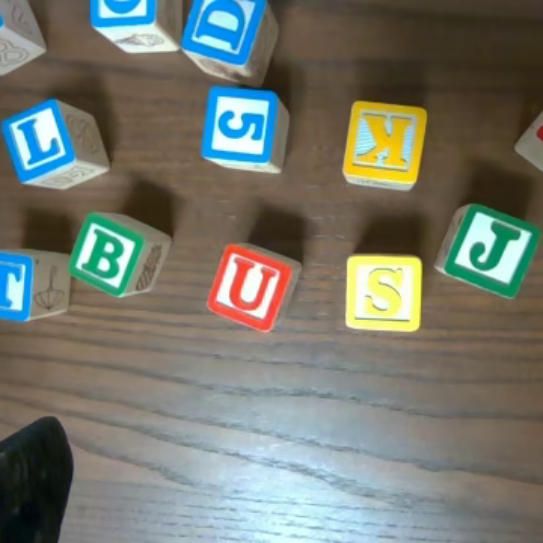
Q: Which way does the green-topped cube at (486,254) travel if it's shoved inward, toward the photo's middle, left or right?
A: Left
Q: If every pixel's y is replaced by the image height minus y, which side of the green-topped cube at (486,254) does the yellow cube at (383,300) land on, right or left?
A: Left
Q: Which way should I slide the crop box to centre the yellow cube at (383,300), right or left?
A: Right
